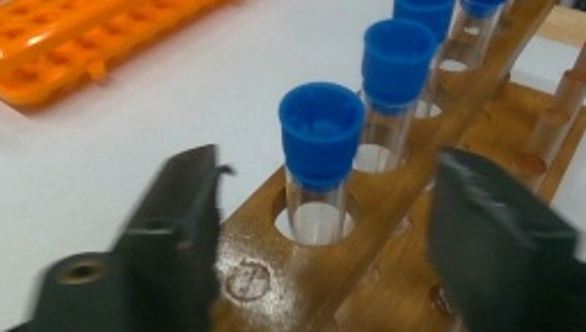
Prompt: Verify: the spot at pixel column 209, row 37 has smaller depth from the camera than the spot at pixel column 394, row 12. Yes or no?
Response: No.

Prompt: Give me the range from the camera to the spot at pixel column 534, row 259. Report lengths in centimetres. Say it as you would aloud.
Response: Seven centimetres.

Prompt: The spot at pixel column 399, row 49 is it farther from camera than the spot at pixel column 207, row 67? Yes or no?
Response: No.

